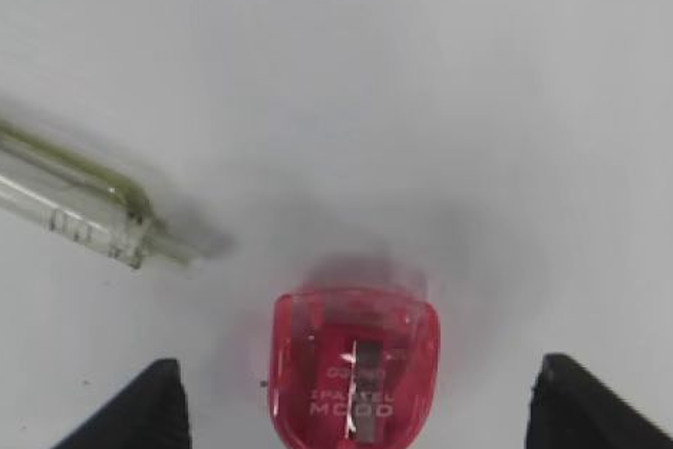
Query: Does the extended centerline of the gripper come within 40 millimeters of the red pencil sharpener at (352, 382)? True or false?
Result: true
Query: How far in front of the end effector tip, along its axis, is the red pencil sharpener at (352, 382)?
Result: Estimated 25 millimeters.
